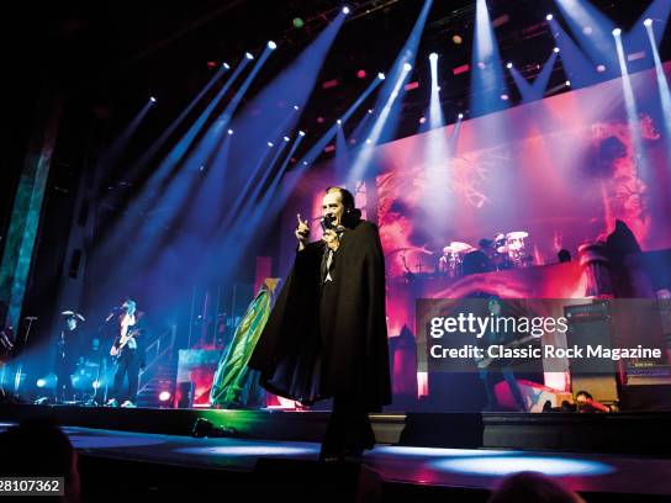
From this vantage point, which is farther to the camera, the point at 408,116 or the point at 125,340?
the point at 408,116

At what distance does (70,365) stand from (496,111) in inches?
393

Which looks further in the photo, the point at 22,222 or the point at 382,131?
the point at 382,131

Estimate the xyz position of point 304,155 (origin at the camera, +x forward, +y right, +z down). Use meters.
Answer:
(13.10, -0.86, -2.63)

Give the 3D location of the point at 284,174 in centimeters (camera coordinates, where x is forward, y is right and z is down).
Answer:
(1339, -143, -216)

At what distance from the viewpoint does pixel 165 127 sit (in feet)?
38.2

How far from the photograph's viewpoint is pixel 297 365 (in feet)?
9.35

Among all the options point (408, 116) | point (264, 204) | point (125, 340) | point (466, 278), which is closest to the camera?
point (125, 340)

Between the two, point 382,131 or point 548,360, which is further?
point 382,131

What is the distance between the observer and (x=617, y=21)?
866 centimetres

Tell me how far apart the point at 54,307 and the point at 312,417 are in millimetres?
8145

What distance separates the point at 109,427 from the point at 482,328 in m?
6.33

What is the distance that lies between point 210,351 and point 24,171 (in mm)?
4905

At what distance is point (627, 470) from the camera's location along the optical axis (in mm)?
2247

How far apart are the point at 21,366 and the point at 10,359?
382 millimetres

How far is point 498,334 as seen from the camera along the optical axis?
28.6 ft

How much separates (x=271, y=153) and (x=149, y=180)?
3.35m

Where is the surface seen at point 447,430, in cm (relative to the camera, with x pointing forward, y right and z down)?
(363, 86, 138)

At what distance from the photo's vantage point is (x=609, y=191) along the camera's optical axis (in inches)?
334

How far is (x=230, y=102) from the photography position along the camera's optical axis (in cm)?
1118

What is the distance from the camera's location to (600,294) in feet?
27.4

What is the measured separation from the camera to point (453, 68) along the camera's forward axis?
10.1 metres

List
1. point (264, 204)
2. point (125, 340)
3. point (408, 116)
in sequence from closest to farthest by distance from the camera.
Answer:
point (125, 340), point (408, 116), point (264, 204)
